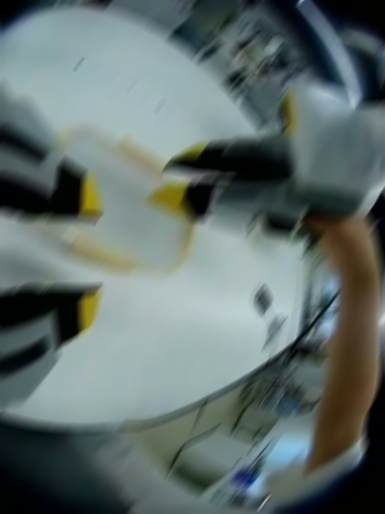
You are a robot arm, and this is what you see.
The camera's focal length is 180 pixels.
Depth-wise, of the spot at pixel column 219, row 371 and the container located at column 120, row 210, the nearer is the container located at column 120, row 210.
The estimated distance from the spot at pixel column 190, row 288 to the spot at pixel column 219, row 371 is 25 cm.
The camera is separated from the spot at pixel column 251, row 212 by 11 cm.
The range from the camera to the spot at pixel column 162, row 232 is 27 cm.
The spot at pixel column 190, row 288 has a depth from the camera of 31 cm.
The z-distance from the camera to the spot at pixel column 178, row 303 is 29 cm.
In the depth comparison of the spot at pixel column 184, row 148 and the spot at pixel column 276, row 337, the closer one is the spot at pixel column 184, row 148.
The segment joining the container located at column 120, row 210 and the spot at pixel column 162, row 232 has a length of 8 cm.
